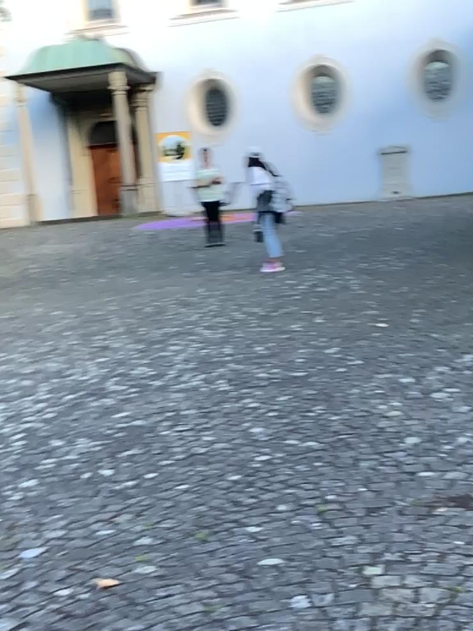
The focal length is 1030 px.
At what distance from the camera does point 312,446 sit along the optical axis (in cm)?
480

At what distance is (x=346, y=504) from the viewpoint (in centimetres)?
385

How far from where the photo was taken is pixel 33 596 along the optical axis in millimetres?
3147

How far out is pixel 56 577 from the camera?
3318mm

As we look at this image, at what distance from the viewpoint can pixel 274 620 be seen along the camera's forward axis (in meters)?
2.76

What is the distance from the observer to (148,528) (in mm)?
3772

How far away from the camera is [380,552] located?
3.26 m
